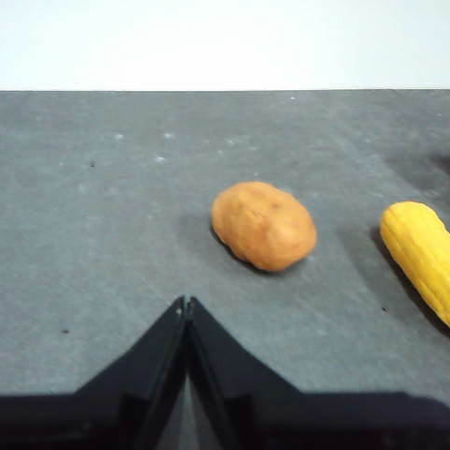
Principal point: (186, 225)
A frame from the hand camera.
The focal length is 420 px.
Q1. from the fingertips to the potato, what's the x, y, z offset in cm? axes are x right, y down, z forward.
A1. (5.7, -2.4, 16.6)

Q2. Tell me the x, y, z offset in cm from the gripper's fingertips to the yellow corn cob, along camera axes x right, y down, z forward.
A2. (16.9, -0.4, 16.1)

